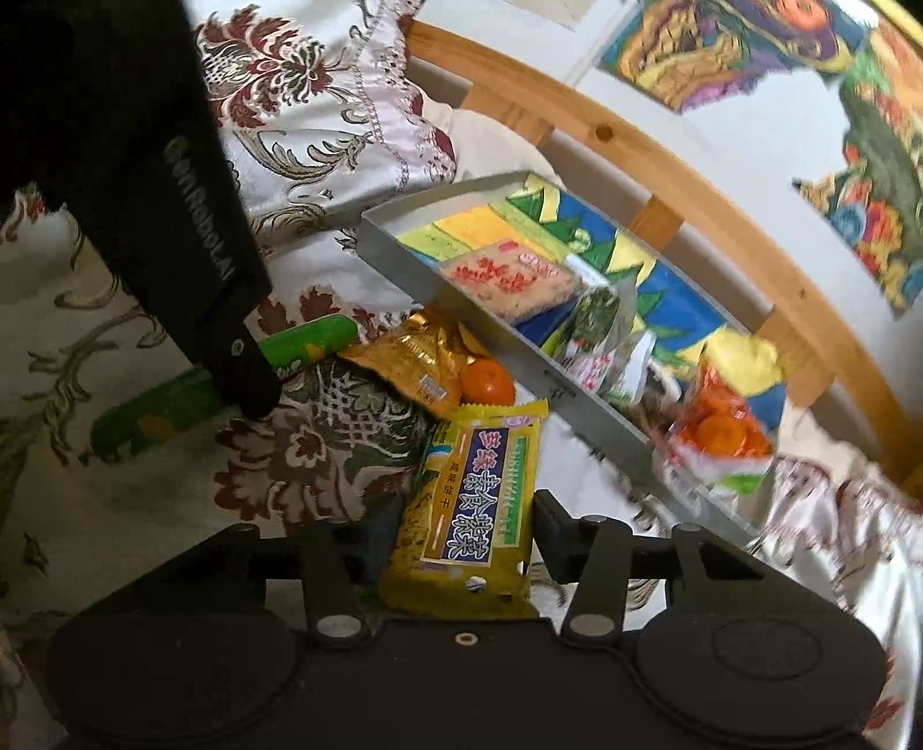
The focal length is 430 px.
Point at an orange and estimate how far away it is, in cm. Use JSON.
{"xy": [485, 381], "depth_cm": 23.3}
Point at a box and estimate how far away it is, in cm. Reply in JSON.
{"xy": [594, 420], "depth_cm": 25.2}
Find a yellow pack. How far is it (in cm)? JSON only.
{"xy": [462, 550], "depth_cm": 12.6}
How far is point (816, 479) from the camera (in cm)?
28.0
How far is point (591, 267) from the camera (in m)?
0.40
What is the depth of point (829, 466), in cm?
30.5
